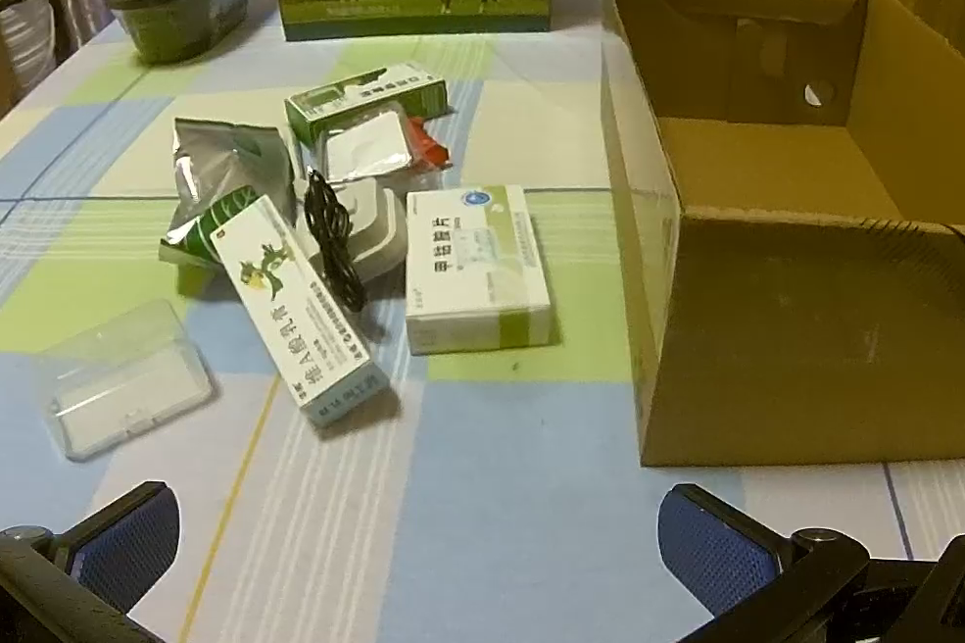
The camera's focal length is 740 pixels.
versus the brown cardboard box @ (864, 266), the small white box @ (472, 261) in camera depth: farther
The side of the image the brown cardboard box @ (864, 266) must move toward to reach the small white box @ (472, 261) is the left.
